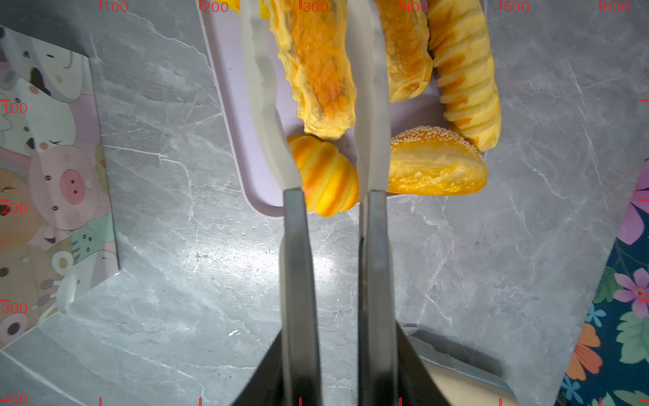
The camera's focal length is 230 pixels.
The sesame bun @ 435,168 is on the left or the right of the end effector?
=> Right!
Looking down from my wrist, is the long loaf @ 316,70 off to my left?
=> yes
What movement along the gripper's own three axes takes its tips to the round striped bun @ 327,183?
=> 0.9 cm to the left, 0.6 cm up and 12.3 cm forward to reach the round striped bun @ 327,183.
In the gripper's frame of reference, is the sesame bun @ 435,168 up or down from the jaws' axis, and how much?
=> 1.8 cm up in the wrist view.
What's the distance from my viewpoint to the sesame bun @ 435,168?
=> 19.9 cm or so.
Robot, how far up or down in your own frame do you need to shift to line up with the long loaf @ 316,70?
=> About 9.0 cm up.
